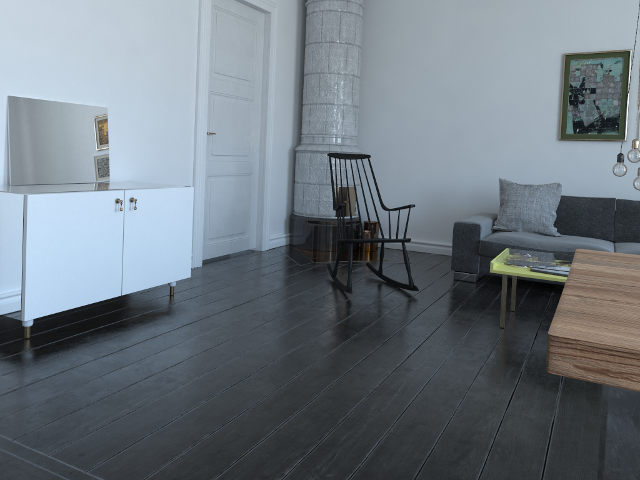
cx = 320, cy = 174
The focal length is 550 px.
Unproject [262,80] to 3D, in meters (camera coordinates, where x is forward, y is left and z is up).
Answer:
(5.45, 0.57, 0.93)

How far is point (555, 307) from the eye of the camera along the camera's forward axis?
3786 millimetres

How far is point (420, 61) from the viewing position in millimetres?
5807

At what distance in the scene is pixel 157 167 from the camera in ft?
13.7

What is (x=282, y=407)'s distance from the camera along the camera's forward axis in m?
2.13

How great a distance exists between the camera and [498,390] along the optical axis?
2.36 m

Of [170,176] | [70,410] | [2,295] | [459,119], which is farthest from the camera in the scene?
[459,119]

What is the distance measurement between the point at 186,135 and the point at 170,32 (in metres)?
0.81

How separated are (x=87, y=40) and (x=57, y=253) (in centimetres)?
148

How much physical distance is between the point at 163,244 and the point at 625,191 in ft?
13.2

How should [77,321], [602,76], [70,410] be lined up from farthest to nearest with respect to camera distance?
[602,76]
[77,321]
[70,410]

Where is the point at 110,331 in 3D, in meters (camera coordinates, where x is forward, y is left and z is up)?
(2.92, 1.11, -0.83)

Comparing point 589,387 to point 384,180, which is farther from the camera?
point 384,180

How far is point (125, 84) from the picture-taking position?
12.6 ft

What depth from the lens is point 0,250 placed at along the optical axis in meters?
2.73

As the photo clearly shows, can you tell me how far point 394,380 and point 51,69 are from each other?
265cm

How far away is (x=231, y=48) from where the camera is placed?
4.98m

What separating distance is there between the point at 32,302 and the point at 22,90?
125cm

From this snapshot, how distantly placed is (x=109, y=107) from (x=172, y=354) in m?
1.86

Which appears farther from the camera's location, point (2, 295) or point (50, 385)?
point (2, 295)

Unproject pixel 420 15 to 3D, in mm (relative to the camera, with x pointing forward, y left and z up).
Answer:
(5802, -1064, 1677)

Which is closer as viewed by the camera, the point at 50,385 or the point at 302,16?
the point at 50,385

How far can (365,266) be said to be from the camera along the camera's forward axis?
493cm
